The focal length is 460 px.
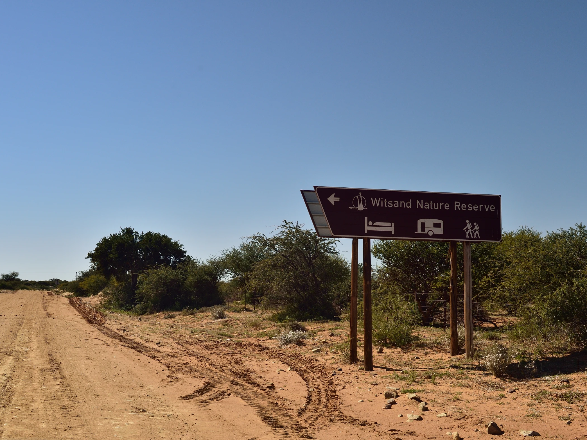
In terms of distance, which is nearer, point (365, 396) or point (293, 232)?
point (365, 396)

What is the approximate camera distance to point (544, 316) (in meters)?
11.0

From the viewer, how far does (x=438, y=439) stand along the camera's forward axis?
20.1 feet

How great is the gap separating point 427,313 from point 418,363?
8055 millimetres

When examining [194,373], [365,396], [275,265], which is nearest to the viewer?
[365,396]

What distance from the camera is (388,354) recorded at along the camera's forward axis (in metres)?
12.6

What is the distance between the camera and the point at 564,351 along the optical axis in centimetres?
1057

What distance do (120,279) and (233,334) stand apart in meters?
34.9

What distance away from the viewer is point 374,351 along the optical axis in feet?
42.9

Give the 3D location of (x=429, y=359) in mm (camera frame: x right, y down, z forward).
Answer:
(3423, 3518, 11582)

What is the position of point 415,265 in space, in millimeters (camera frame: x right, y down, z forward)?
(5516, 2064, 20725)

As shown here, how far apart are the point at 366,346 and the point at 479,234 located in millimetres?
3741

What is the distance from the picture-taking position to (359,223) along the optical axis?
35.3ft

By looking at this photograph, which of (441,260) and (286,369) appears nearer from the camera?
(286,369)

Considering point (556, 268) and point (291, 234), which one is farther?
point (291, 234)

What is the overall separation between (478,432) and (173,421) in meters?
4.32

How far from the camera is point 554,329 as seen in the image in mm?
10905

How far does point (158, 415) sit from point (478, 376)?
6.15m

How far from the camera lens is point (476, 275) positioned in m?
19.8

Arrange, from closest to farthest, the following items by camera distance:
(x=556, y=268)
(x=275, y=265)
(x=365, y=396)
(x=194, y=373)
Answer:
(x=365, y=396) → (x=194, y=373) → (x=556, y=268) → (x=275, y=265)

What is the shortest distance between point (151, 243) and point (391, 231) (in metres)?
43.0

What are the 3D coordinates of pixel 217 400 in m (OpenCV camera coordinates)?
(-1.37, 3.27, 8.36)

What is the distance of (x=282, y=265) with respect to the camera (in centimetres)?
2379
